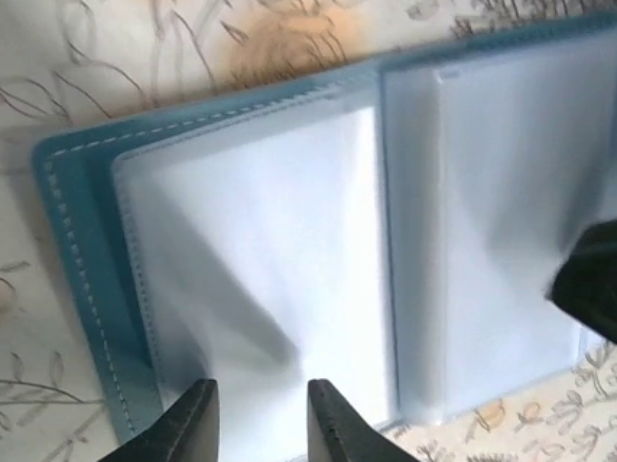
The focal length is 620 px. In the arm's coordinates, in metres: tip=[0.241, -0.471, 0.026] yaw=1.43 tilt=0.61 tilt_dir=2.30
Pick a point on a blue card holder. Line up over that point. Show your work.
Blue card holder: pixel (318, 225)
Where the gripper would land: (253, 370)
Error right in the image ≈ 0.016 m
Error up in the image ≈ 0.036 m
Image right, in the arm's axes = (cos(yaw), sin(yaw)) = (cos(1.43), sin(1.43)) = (0.140, 0.990)
Image up, in the arm's axes = (-sin(yaw), cos(yaw)) = (-0.990, 0.140)
Move = error right * image right + error up * image up = 0.016 * (0.140, 0.990) + 0.036 * (-0.990, 0.140) = (-0.033, 0.021) m
New position = tip + move = (0.241, -0.471) + (-0.033, 0.021) = (0.208, -0.450) m
Length of the move = sqrt((-0.033)^2 + 0.021^2) = 0.039 m
Lined up to begin with (within 0.02 m)? 0.039 >= 0.02, so no
